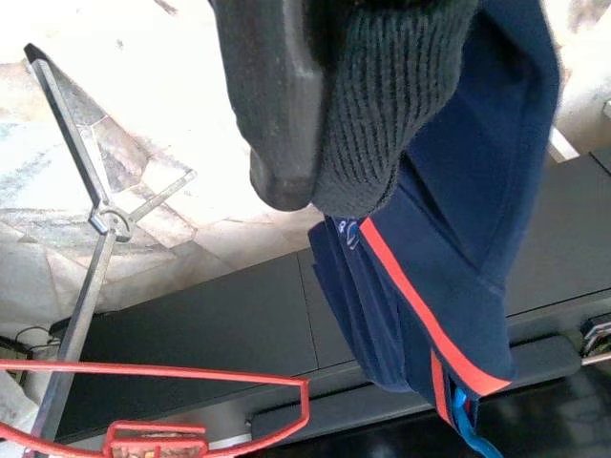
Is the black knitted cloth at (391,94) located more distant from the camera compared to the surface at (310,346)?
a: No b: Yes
a: No
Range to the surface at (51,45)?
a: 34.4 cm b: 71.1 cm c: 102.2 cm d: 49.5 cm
b: 71.1 cm
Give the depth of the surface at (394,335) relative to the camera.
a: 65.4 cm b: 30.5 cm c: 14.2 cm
b: 30.5 cm
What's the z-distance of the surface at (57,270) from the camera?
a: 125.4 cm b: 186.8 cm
a: 125.4 cm
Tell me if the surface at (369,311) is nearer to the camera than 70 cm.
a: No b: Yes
b: Yes
